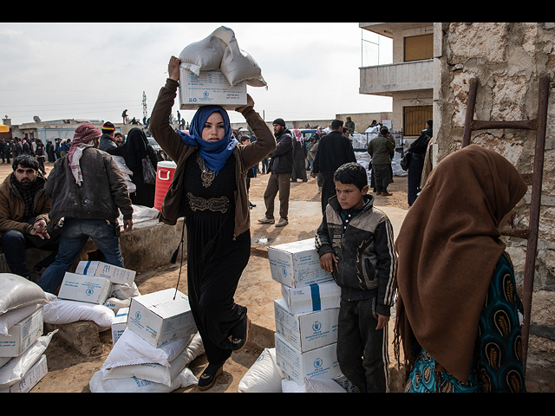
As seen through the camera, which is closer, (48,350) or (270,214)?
(48,350)

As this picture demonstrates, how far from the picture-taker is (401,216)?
7055 mm

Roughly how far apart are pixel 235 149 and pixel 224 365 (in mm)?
1703

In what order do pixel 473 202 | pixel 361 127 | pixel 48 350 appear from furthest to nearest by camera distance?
pixel 361 127 → pixel 48 350 → pixel 473 202

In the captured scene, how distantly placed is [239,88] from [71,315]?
8.10ft

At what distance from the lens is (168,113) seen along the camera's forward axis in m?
2.64

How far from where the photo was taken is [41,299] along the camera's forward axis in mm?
3033

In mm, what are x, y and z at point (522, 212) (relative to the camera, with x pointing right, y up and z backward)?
(1576, -31, -2539)

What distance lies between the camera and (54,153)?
2709 centimetres

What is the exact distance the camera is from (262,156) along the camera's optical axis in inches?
108

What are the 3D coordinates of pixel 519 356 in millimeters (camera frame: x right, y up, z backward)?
(774, -475, -1260)

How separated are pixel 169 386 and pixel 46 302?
1250 millimetres

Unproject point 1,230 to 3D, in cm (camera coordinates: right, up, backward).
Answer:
(-280, -23, -400)

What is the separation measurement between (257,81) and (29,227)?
9.56 feet

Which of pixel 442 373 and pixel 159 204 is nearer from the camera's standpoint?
pixel 442 373

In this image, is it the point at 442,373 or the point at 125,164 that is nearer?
the point at 442,373

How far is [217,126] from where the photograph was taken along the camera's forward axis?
2662mm

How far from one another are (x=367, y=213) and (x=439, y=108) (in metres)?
1.08

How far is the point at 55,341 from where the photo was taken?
3645mm

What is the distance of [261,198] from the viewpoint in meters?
10.6

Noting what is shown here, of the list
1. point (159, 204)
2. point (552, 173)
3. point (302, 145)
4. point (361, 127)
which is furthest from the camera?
point (361, 127)

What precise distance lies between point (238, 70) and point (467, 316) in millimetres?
1930

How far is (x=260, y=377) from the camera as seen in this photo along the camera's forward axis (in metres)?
2.62
